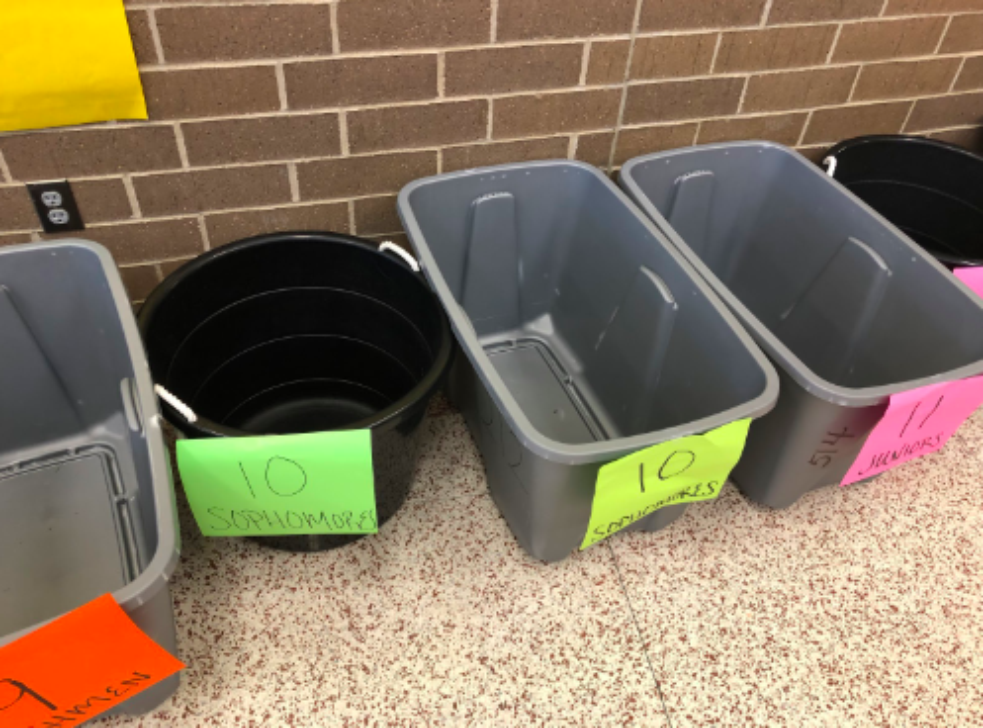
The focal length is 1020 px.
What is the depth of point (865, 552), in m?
1.708
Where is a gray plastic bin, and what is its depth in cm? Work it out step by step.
Location: (574, 337)
Endpoints: (479, 171), (673, 519)
Size in the image = √((673 − 479)² + (519 − 171)²) = 398 px
Actual size ≈ 72.2 cm
Depth = focal length × actual size ÷ size in the image = 1020 × 72.2 ÷ 398 = 185.0 cm
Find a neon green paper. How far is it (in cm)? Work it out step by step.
Location: (281, 483)
Endpoints: (182, 481), (374, 487)
Size in the image = √((374 − 182)² + (487 − 481)²) = 192 px
Actual size ≈ 27.3 cm
Depth = focal length × actual size ÷ size in the image = 1020 × 27.3 ÷ 192 = 145.0 cm
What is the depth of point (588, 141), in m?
1.917
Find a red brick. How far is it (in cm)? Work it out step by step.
Location: (262, 139)
Endpoints: (184, 143), (339, 135)
Size in the image = √((339 − 184)² + (143 − 135)²) = 155 px
Actual size ≈ 26.0 cm
Depth = focal length × actual size ÷ size in the image = 1020 × 26.0 ÷ 155 = 171.1 cm
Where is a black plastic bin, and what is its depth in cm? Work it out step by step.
Location: (303, 351)
Endpoints: (149, 299), (434, 390)
Size in the image = √((434 − 149)² + (390 − 299)²) = 299 px
Actual size ≈ 51.1 cm
Depth = focal length × actual size ÷ size in the image = 1020 × 51.1 ÷ 299 = 174.3 cm
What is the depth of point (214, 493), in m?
1.447
